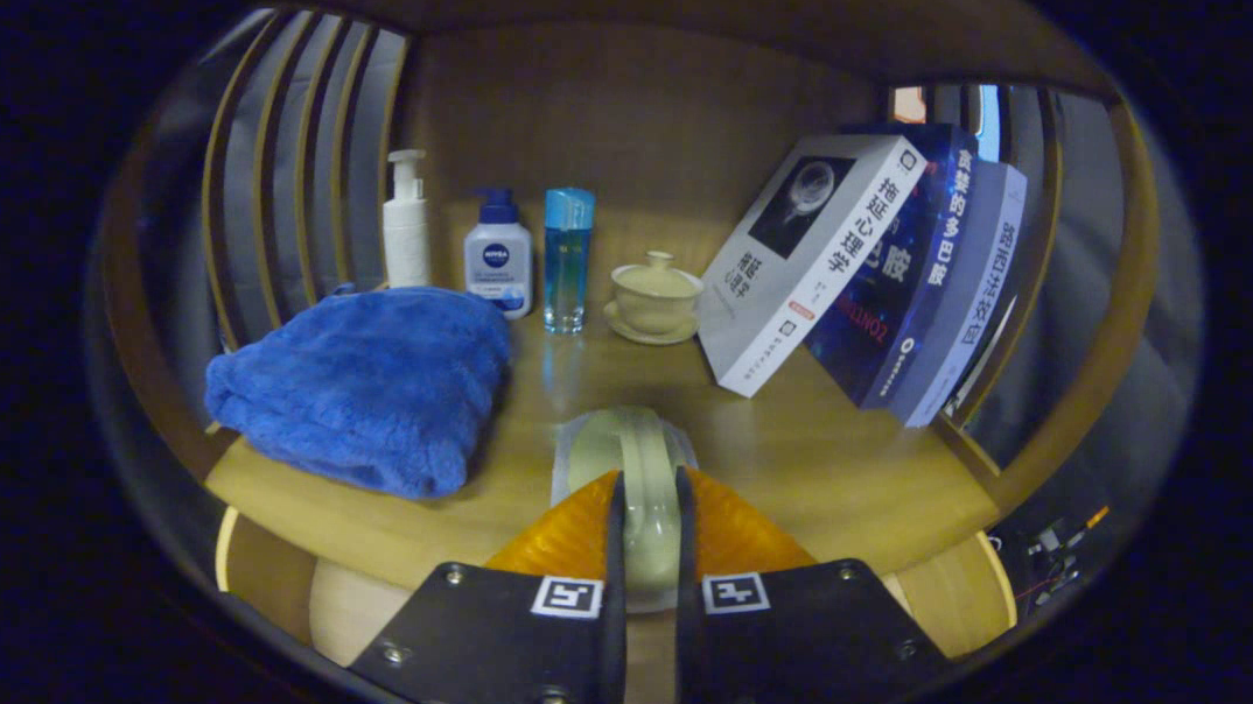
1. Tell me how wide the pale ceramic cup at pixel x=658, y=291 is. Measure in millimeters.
71
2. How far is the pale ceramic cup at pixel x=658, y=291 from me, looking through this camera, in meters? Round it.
0.30
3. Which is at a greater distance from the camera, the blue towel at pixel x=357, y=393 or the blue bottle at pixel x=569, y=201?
blue bottle
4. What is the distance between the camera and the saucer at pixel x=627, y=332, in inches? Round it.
13
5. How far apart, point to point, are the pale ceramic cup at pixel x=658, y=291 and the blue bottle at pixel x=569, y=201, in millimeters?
108
